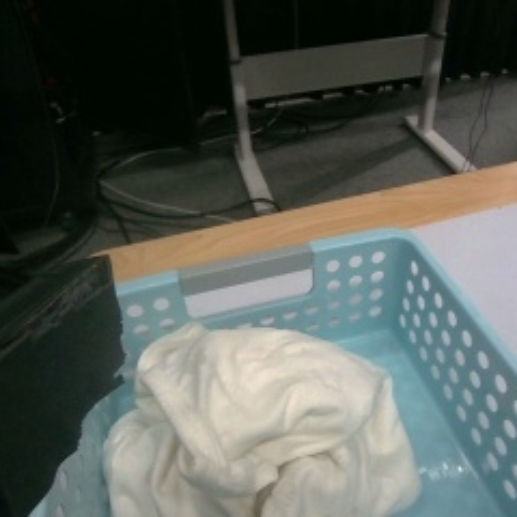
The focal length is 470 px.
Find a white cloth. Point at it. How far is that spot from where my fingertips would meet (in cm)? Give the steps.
Where the fingertips would meet: pixel (345, 290), depth ≈ 11.4 cm
White cloth: pixel (263, 434), depth ≈ 20.7 cm
Ahead = object depth − fingertip depth = 20.7 − 11.4 = 9.3 cm
Right of the fingertips ≈ -2.8 cm
Down from the fingertips ≈ 7.0 cm
Distance = √(ahead² + right² + down²) = √(9.3² + (-2.8)² + 7.0²) = 12.0 cm
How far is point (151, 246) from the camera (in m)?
0.46
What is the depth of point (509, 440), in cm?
22.7
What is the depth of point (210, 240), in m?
0.47
